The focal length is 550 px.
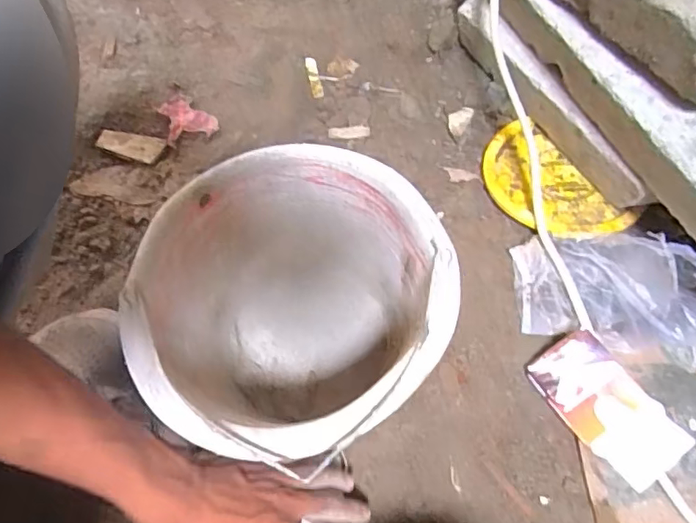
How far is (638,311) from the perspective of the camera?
0.52 meters

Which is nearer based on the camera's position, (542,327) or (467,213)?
(542,327)

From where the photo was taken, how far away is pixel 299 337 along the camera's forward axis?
560 mm

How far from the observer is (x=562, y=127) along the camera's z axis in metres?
0.65

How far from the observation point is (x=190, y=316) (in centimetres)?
46.5

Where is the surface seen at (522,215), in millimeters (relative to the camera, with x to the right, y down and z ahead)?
(200, -53, 627)

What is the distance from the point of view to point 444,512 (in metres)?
0.48

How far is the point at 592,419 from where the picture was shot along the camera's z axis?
504 millimetres

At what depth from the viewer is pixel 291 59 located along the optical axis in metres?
0.77

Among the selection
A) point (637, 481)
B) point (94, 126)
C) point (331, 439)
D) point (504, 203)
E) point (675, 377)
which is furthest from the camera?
point (94, 126)

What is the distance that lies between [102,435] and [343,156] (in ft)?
0.91

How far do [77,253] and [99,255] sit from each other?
0.03 metres

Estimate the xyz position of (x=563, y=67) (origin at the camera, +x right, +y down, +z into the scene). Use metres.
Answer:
(0.237, -0.213, 0.599)

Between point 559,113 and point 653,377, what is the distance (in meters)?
0.31

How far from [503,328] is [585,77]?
0.28m

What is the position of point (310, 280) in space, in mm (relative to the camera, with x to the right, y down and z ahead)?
(-39, 20, 561)

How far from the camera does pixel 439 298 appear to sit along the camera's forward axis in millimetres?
394

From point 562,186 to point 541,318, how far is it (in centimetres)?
18.5

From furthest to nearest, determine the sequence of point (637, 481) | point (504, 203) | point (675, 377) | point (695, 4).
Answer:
1. point (504, 203)
2. point (675, 377)
3. point (637, 481)
4. point (695, 4)

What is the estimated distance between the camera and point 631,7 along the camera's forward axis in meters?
0.47

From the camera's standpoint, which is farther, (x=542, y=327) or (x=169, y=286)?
(x=542, y=327)

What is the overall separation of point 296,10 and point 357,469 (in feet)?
2.15
